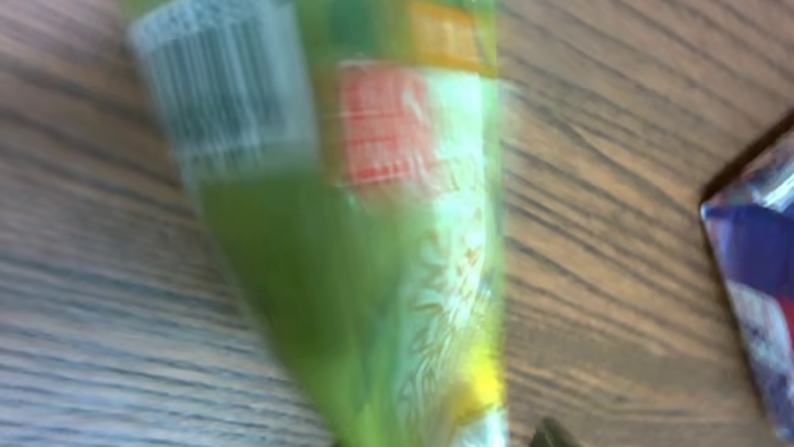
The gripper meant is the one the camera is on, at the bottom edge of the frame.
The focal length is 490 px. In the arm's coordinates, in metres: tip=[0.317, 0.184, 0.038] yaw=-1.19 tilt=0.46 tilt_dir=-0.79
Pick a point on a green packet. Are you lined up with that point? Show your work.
Green packet: pixel (324, 88)
Spot straight below the gripper: (454, 443)
Offset right in the image ≈ -0.018 m
Offset up in the image ≈ 0.065 m
Image right, in the arm's axes = (cos(yaw), sin(yaw)) = (cos(-1.19), sin(-1.19)) = (0.372, -0.928)
Image up, in the arm's axes = (-sin(yaw), cos(yaw)) = (0.928, 0.372)
Move = offset right × image right + offset up × image up = -0.018 × (0.372, -0.928) + 0.065 × (0.928, 0.372) = (0.054, 0.041) m
Target = tip + move = (0.317, 0.184) + (0.054, 0.041) = (0.371, 0.225) m
Length of the move = √(0.054² + 0.041²) = 0.068 m
Lined up (within 0.02 m)? 0.068 ≥ 0.02, so no
